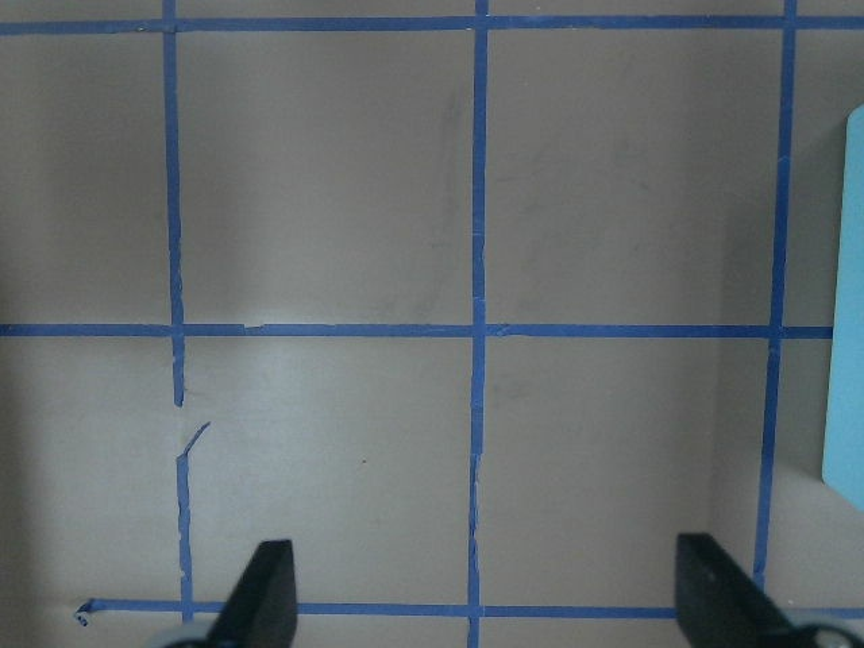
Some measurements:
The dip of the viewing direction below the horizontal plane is 84 degrees.
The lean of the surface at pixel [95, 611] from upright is 90 degrees.
